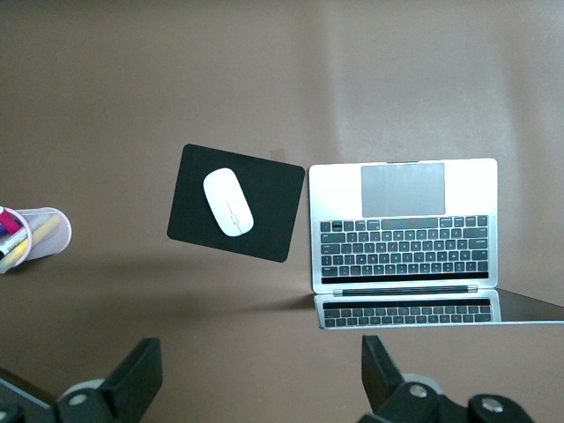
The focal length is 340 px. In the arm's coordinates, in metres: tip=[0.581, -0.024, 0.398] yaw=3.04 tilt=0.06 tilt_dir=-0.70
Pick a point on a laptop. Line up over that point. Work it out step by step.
Laptop: pixel (404, 233)
Spot straight below the gripper: (290, 239)
Gap right in the picture: about 0.185 m
Gap up in the picture: about 0.008 m
Picture right, in the arm's axes = (cos(yaw), sin(yaw)) = (cos(3.04), sin(3.04)) = (-0.995, 0.101)
Picture up, in the arm's axes = (-sin(yaw), cos(yaw)) = (-0.101, -0.995)
Move = gap right * picture right + gap up * picture up = 0.185 * (-0.995, 0.101) + 0.008 * (-0.101, -0.995) = (-0.185, 0.011) m
Goal = tip + move = (0.581, -0.024) + (-0.185, 0.011) = (0.396, -0.013) m
Length of the move = sqrt((-0.185)^2 + 0.011^2) = 0.185 m
Already lined up (within 0.02 m)? 0.185 >= 0.02, so no
